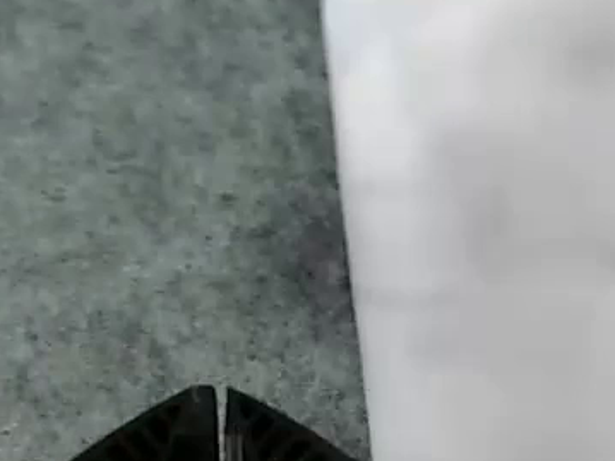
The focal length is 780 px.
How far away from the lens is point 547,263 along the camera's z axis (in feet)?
0.534

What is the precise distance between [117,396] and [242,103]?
0.063m

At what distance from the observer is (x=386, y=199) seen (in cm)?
15.6

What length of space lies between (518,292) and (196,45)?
8.1 centimetres

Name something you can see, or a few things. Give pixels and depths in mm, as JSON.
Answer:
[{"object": "white shirt", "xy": [578, 261], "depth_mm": 164}]

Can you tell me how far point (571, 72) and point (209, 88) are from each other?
2.76 inches

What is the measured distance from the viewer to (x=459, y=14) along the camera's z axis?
0.506 ft

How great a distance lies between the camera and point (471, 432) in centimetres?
16.5

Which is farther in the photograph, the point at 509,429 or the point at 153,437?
the point at 509,429

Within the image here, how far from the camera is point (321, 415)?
0.160m

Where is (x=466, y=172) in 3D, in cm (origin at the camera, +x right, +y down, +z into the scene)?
(3.1, -1.1, 15.8)

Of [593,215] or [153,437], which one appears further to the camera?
[593,215]

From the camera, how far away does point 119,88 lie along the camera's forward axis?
146mm

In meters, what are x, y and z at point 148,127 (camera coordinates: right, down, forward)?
(-0.030, -0.020, 0.148)

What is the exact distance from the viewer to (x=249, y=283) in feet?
0.506

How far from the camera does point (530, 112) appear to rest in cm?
15.9

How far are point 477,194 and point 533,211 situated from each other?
12 mm
